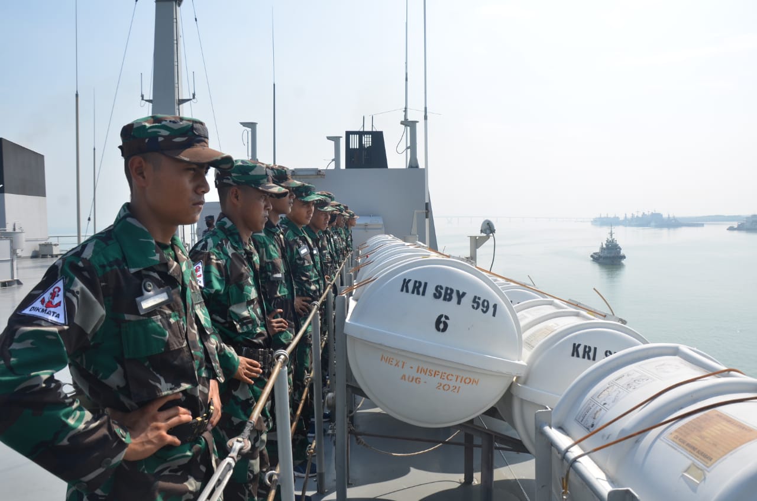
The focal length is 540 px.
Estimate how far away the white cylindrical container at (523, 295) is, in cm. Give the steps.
Edge pixels: (499, 285), (542, 298)
True span ≈ 35.8 cm
Span in pixels = √((542 − 499)² + (298 − 285)²) = 45 px
Depth = focal length × true span ÷ span in pixels = 540 × 35.8 ÷ 45 = 429.6 cm
